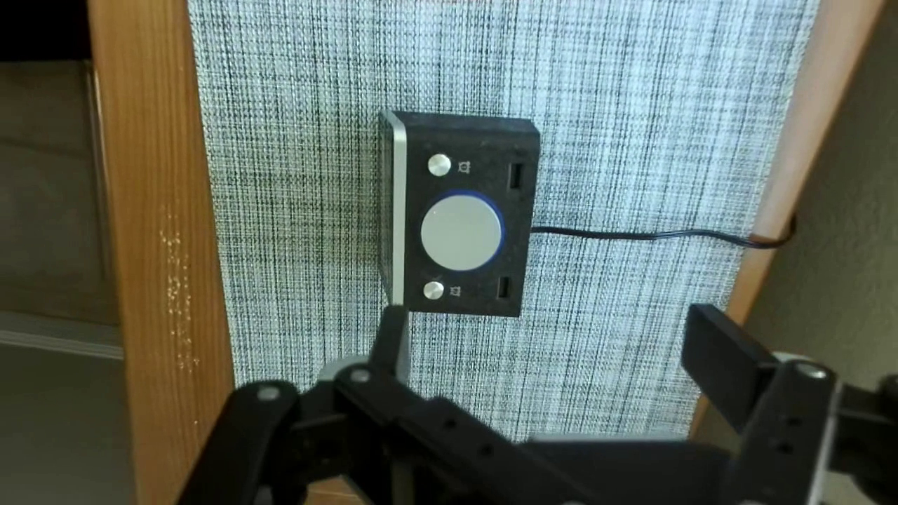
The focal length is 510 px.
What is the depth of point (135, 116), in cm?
29.5
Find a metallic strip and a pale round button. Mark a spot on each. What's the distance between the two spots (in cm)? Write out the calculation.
Metallic strip: pixel (399, 204), depth ≈ 25.4 cm
Pale round button: pixel (462, 231), depth ≈ 26.3 cm
Difference in the image plane ≈ 3.4 cm
Depth difference = 26.3 − 25.4 = 0.9 cm
Straight-line distance = √(difference in the image plane² + depth difference²) = √(3.4² + 0.9²) = 3.5 cm
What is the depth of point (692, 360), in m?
0.156
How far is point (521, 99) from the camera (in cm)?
29.5
